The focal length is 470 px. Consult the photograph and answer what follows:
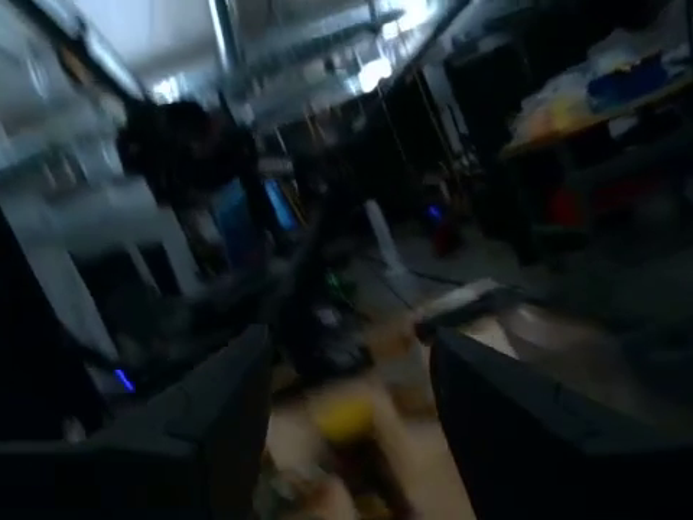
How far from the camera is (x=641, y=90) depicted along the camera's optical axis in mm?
2972

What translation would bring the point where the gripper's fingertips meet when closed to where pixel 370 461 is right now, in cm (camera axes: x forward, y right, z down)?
(26.7, 1.6, 14.2)

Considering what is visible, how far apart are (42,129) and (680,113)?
4.310 m

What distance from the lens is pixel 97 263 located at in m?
3.425

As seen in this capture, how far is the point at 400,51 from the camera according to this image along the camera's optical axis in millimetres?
4428

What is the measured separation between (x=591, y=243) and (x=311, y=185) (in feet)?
10.215

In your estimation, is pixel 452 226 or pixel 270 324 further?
pixel 452 226

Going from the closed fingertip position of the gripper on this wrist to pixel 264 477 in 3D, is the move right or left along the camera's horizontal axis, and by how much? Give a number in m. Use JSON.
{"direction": "left", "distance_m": 0.099}

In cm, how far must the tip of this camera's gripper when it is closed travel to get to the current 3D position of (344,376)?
67.6

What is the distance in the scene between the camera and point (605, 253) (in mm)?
3368

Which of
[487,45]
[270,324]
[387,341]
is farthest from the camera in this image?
[487,45]

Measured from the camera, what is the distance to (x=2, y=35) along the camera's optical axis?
9.059 feet

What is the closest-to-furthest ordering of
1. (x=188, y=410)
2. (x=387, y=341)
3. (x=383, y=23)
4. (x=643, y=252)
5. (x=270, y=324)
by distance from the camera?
(x=188, y=410), (x=387, y=341), (x=270, y=324), (x=643, y=252), (x=383, y=23)

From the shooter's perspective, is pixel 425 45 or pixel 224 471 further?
pixel 425 45

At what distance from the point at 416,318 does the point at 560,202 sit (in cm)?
276.8

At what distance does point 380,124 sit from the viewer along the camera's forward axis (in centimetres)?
463.5

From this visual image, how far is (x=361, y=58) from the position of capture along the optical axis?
4432 mm

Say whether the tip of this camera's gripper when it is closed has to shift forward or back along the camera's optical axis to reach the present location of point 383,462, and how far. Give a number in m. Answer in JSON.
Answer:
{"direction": "forward", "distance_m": 0.278}

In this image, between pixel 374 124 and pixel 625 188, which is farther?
pixel 374 124

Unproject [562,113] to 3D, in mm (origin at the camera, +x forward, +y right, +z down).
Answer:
(3068, 1354, -924)

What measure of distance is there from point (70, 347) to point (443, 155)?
13.890 feet

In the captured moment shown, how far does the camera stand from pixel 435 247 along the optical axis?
4718 millimetres

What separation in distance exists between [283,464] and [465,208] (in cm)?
425.6

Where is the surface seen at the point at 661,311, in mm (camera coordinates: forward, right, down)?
(502, 321, 53)

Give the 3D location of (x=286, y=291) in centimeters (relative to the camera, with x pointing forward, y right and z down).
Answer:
(75.2, -9.7, 5.0)

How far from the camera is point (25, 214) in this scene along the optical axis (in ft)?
10.579

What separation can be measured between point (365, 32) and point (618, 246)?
9.202 feet
